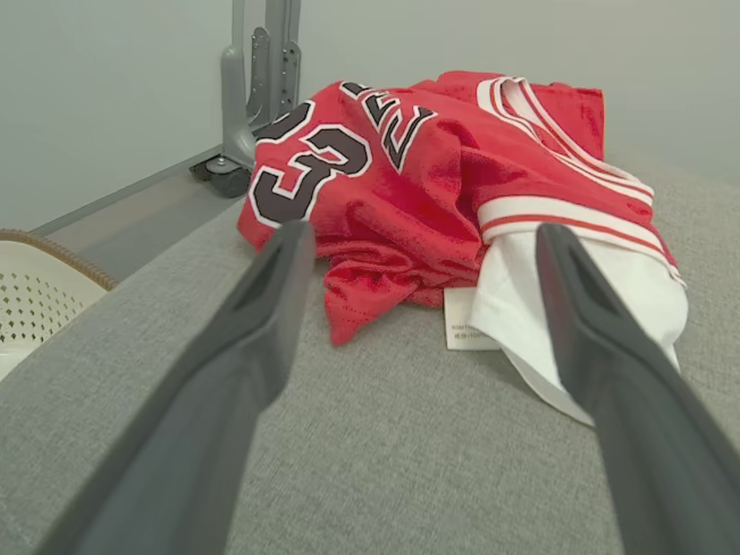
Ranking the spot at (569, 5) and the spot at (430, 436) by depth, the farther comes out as the spot at (569, 5).
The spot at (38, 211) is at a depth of sixty-seven centimetres.
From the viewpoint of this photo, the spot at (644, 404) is seven centimetres away.
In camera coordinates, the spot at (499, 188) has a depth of twenty-five centimetres.
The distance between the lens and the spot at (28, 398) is twenty-three centimetres.
